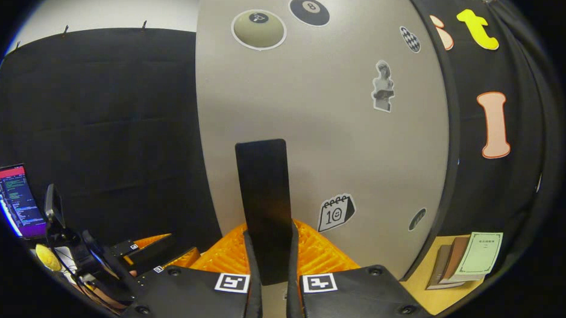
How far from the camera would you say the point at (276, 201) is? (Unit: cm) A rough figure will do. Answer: The depth is 13 centimetres.
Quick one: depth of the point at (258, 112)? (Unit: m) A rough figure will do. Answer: Roughly 0.15 metres.
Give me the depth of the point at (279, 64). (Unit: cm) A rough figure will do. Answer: About 15 centimetres.
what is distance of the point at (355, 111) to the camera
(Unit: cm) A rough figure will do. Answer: Looks like 18 centimetres.
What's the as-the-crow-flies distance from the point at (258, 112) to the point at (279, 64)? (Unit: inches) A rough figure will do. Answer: I'd say 2 inches.
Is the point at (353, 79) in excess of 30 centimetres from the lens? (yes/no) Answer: No.
